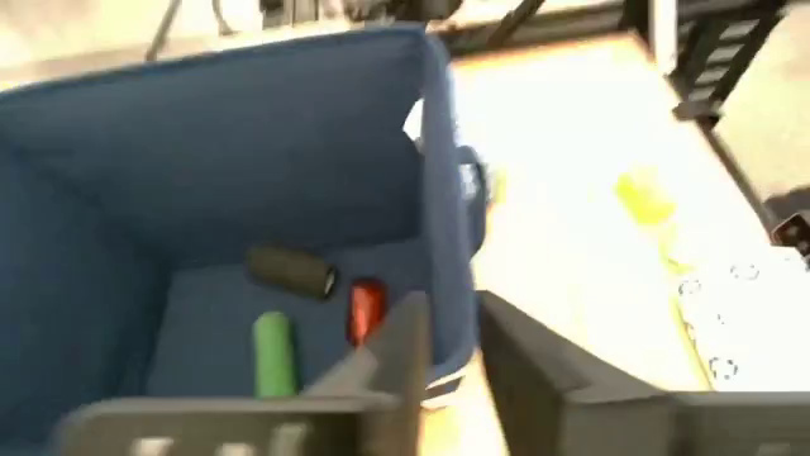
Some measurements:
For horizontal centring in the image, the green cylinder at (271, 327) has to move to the right.
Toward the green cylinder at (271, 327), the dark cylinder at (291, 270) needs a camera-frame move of 12mm to the left, 56mm down and 33mm back.
